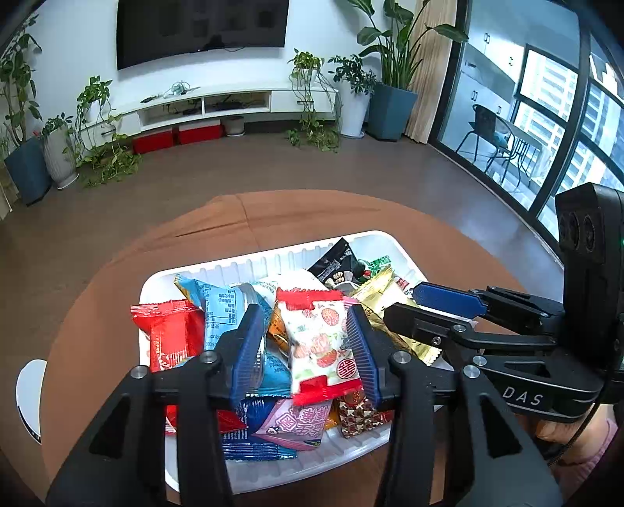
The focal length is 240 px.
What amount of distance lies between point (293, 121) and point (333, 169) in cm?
92.7

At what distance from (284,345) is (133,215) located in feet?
4.324

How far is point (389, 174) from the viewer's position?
5.571 feet

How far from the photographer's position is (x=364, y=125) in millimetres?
2295

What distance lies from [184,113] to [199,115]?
0.591 ft

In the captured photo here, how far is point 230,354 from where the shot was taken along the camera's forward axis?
0.081 meters

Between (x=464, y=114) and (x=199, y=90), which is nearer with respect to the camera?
(x=199, y=90)

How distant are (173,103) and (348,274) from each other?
6.878ft

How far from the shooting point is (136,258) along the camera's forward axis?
0.934 ft

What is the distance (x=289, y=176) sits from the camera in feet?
4.721

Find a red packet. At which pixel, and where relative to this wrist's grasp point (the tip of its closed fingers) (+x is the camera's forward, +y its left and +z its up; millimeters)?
(172, 339), offset (10, 91, -29)

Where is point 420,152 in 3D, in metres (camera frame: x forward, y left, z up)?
(2.269, -1.284, 1.055)

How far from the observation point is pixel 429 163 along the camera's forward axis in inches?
81.53

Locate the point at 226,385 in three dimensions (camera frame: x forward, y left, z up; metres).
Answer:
(0.066, 0.025, -0.045)

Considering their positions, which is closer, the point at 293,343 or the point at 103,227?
the point at 293,343

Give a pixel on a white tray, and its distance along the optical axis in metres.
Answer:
[269,259], 0.251 metres

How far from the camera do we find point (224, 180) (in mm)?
1344

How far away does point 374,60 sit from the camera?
5.904 ft

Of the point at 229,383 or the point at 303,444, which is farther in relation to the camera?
the point at 303,444
